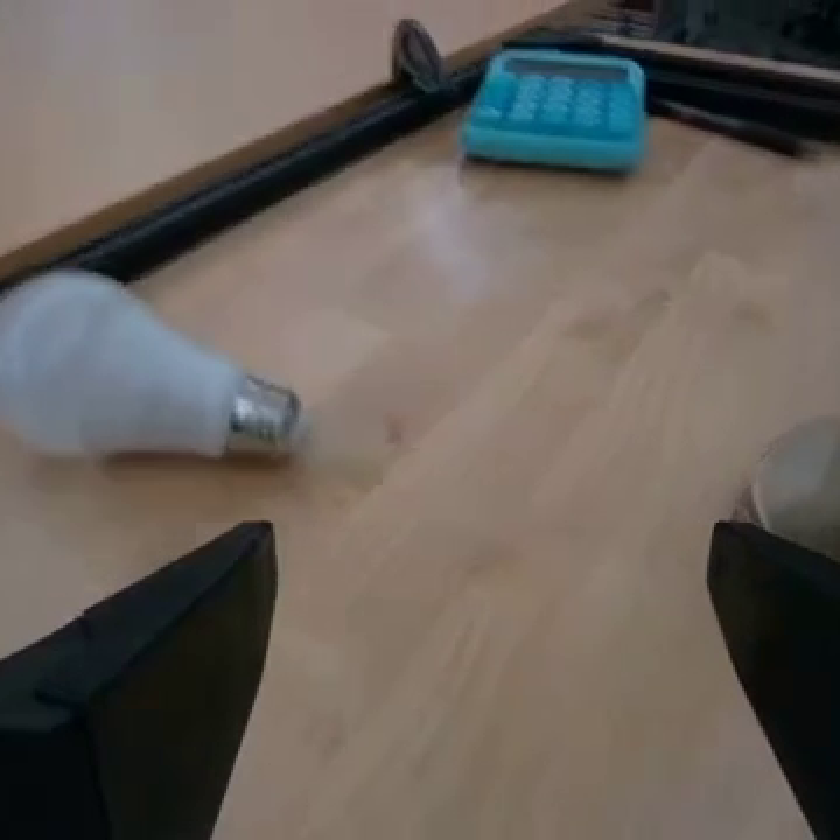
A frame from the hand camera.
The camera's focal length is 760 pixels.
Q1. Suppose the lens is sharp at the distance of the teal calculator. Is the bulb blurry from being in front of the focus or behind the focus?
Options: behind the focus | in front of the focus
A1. in front of the focus

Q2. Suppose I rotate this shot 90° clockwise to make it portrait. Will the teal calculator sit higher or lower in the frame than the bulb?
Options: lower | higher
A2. lower

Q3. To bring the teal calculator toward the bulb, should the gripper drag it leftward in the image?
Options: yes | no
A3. yes

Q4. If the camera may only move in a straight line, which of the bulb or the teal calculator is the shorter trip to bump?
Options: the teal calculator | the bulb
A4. the bulb

